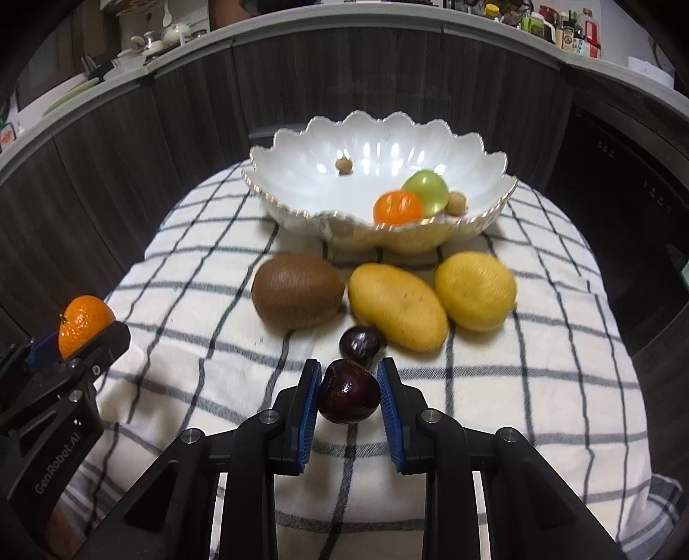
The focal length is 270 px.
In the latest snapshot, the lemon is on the right.
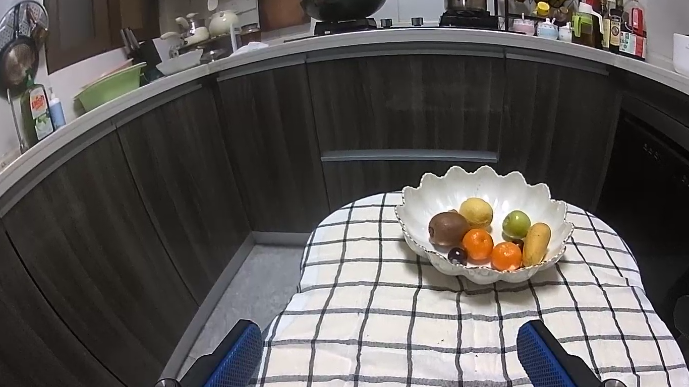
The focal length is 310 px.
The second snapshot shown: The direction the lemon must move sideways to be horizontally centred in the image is left.
